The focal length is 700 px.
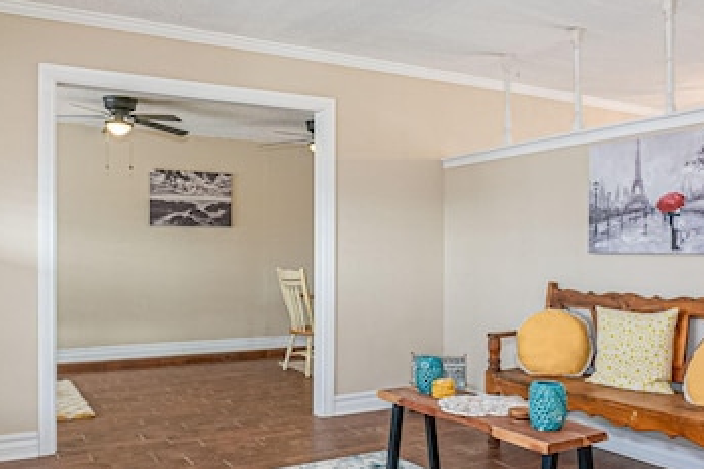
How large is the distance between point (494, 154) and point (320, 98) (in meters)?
1.34

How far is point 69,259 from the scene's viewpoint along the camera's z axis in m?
7.39

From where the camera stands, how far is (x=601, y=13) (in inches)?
164

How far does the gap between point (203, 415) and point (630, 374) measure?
9.77 feet

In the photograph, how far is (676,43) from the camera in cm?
472

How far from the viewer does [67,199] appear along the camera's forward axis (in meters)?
7.40

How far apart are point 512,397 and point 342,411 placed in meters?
1.66

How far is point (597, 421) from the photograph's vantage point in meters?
4.41

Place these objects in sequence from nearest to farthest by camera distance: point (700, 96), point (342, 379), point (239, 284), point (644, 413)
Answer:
point (644, 413)
point (342, 379)
point (700, 96)
point (239, 284)

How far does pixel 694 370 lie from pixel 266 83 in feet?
10.7

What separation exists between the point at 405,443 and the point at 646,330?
157cm

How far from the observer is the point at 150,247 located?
25.5 feet

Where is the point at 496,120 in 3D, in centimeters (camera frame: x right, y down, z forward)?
(125, -98, 602)

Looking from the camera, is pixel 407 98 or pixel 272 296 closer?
pixel 407 98

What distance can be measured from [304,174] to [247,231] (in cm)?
101

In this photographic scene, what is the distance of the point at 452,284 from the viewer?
5.60 m

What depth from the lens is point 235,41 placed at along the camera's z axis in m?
4.77

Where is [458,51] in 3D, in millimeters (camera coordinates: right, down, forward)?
(767, -1311, 5049)

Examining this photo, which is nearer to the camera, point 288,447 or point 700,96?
point 288,447

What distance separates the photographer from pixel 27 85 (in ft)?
13.6

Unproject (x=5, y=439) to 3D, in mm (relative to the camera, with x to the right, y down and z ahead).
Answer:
(-1972, 1172, 4042)

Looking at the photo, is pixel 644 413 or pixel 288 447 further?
pixel 288 447

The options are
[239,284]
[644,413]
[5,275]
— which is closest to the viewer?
[644,413]
